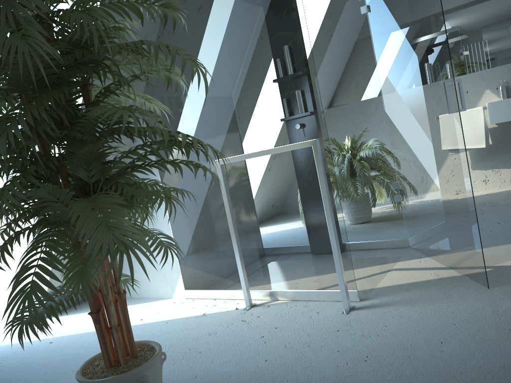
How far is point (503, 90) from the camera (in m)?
4.30
